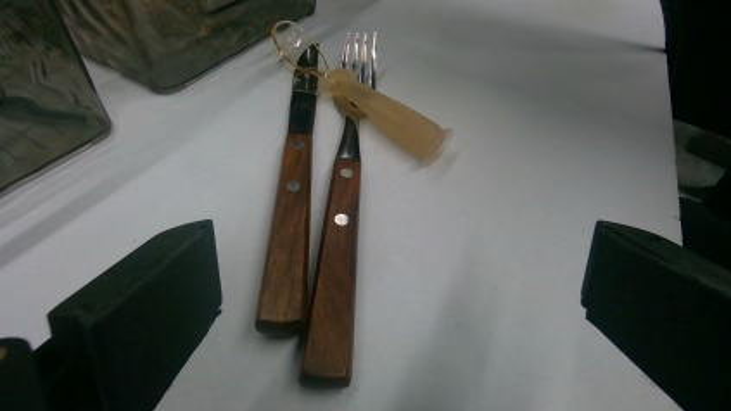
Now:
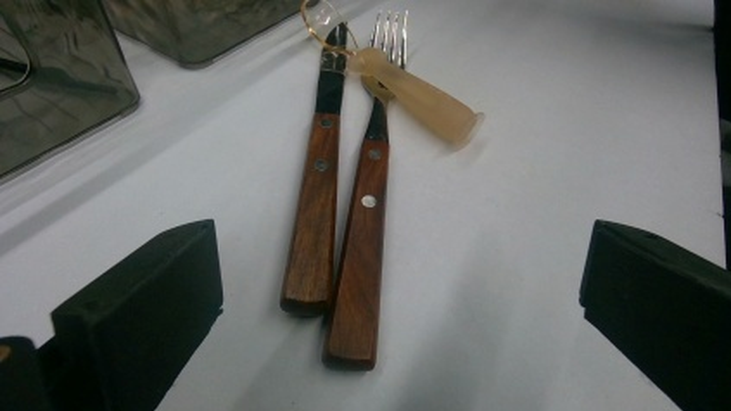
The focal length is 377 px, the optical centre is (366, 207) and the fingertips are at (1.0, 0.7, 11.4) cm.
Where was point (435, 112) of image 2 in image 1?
[405, 129]
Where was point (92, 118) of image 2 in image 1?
[62, 146]
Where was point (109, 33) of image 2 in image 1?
[77, 61]
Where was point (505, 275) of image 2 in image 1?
[481, 285]
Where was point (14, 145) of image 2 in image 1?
out of view
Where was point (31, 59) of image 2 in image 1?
out of view
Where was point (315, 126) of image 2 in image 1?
[287, 147]
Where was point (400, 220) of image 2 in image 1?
[373, 236]
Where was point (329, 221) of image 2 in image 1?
[302, 241]
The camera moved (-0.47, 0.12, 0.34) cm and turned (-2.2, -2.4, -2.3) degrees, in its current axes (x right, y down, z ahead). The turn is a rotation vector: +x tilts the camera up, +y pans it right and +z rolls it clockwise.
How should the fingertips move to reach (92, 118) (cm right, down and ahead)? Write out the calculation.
Match in image 1: (62, 146)
Lens distortion: small
With the camera's turn undone = (62, 146) rotated by (2.2, 2.4, 2.3) degrees = (88, 122)
Parallax in x = 88 − 92 = -4 px, too small to triangulate
Depth ≈ 16.3 cm
Right of the camera ≈ -12.0 cm
Down from the camera ≈ -3.9 cm
Offset = (right, down, depth) − fingertips = (-12.0, -3.9, 16.3) − (1.0, 0.7, 11.4) = (-13.0, -4.6, 4.9) cm
Between the fingers? no
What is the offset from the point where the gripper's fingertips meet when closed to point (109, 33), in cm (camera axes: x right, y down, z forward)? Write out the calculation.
Match in image 1: (77, 61)
Lens distortion: small
With the camera's turn undone = (77, 61) rotated by (2.2, 2.4, 2.3) degrees = (103, 38)
Parallax in x = 103 − 109 = -6 px, too small to triangulate
Depth ≈ 15.3 cm
Right of the camera ≈ -10.6 cm
Down from the camera ≈ -7.2 cm
Offset = (right, down, depth) − fingertips = (-10.6, -7.2, 15.3) − (1.0, 0.7, 11.4) = (-11.6, -7.9, 3.9) cm
Between the fingers? no
